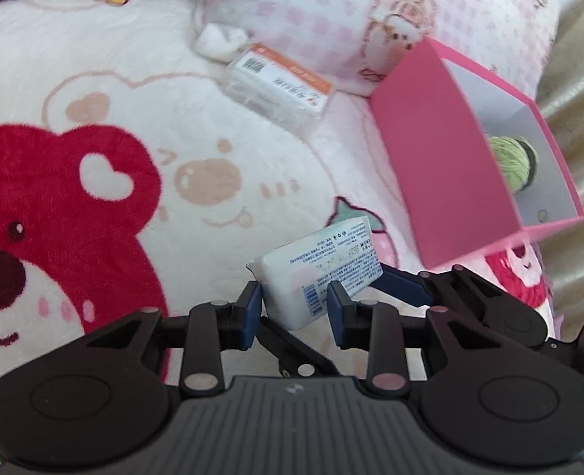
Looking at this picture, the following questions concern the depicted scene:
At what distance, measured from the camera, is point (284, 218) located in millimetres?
234

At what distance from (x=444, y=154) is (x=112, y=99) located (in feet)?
0.90

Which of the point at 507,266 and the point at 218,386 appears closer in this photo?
the point at 218,386

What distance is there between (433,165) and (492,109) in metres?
0.24

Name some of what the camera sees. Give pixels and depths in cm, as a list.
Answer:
- pink checked pillow (333, 6): 23.7 cm
- white tissue packet (320, 267): 16.2 cm
- orange label (277, 83): 23.4 cm
- white cloth wad (217, 40): 23.7 cm
- bear blanket (76, 91): 18.2 cm
- green yarn ball (509, 156): 33.6 cm

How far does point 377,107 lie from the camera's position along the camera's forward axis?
0.32 meters

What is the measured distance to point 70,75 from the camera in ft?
0.59

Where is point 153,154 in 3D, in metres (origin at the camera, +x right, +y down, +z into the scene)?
(-0.096, -0.057, 0.202)

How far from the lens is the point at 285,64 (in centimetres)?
24.8

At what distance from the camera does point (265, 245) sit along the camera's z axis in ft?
0.72

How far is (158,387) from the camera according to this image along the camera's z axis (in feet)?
0.19

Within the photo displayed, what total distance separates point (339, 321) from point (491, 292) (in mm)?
118

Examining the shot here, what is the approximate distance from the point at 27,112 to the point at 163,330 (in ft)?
0.66

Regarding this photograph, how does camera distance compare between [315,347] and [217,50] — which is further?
[217,50]

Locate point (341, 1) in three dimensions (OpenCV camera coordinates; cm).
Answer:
(4.7, -21.8, 23.6)

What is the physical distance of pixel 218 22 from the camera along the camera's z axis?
241 mm

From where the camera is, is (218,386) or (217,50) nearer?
(218,386)

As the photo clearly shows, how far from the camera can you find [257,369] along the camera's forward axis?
18.4 cm
